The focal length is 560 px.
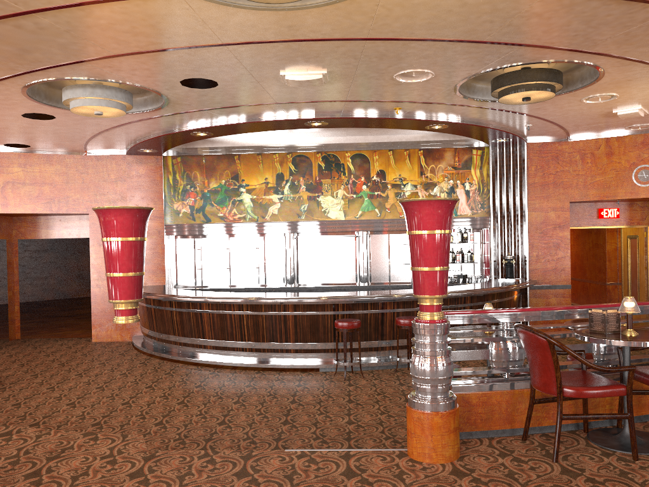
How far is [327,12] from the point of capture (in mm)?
4479

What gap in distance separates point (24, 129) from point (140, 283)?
626cm

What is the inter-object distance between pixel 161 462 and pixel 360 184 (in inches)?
310

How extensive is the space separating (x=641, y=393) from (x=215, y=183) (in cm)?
850

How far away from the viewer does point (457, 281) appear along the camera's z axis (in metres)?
10.6

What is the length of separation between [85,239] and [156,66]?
17.8 m

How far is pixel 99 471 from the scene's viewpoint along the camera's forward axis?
3.43 metres

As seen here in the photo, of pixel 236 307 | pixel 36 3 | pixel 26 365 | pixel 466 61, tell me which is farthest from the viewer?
pixel 26 365

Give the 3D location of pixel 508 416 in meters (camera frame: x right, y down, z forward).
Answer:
(1.28, 1.15, 3.91)

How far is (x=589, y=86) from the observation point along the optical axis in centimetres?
682

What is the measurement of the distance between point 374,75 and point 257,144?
4.94m

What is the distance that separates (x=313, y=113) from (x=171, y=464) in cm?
551

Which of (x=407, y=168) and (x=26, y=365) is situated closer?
(x=26, y=365)

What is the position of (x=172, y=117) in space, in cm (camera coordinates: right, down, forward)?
(-216, -189, 797)

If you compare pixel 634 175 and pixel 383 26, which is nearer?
pixel 383 26

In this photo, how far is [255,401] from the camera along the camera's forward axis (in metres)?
6.35

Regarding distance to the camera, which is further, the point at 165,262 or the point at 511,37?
the point at 165,262

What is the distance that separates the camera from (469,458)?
3.51 m

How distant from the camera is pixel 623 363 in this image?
3.75 meters

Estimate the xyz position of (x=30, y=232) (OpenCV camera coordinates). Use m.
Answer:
(-5.88, -0.38, 11.24)

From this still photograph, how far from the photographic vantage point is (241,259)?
11.1 meters

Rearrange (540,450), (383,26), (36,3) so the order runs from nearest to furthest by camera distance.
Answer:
(540,450) < (36,3) < (383,26)

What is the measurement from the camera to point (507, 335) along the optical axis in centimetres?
397
